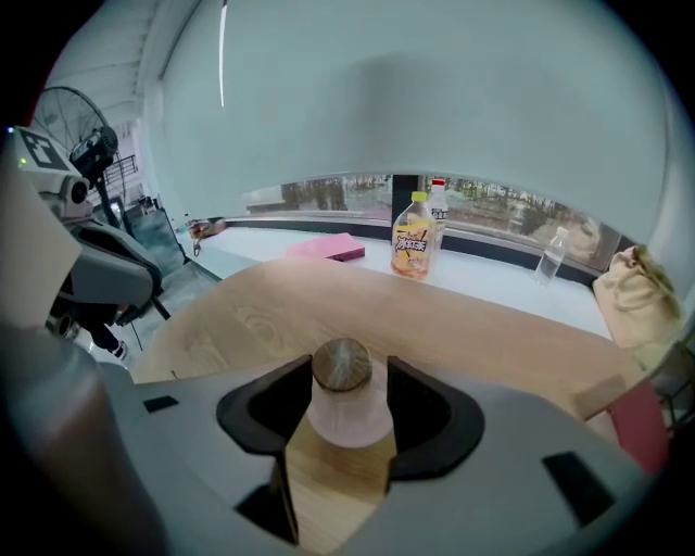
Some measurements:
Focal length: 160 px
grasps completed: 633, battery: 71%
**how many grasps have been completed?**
633 grasps

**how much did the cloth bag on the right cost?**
can't tell from the photo

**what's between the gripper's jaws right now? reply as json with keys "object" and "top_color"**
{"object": "small whitish rounded item with a flat top", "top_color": "brown"}

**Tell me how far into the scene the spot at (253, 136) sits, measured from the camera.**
50.5 cm

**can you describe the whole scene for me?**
a gripper with black fingertips is over a light wooden table, next to a white window ledge with some bottles, a pink box and a beige cloth bag on it. a big pale blind covers most of the window, with a strip of outdoors showing below it. on the left there's some white and grey robotic-looking equipment and a large fan.

